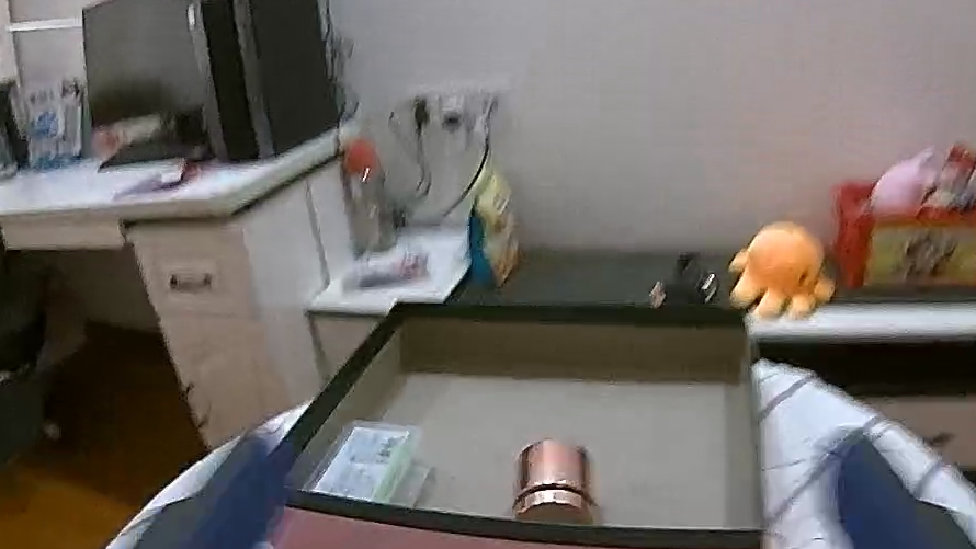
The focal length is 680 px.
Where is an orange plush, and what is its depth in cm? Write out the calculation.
Location: (781, 262)
Edge pixels: (781, 222), (781, 312)
Size in pixels = 312 − 222 = 90 px
Physical size ≈ 16.4 cm
Depth = focal length × physical size / size in pixels = 680 × 16.4 / 90 = 123.9 cm
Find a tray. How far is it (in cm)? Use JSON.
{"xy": [653, 390], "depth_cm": 47.9}
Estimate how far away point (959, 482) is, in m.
0.345
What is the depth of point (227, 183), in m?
1.147
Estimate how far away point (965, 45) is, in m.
1.195
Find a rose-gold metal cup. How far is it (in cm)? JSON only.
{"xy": [555, 490], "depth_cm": 33.6}
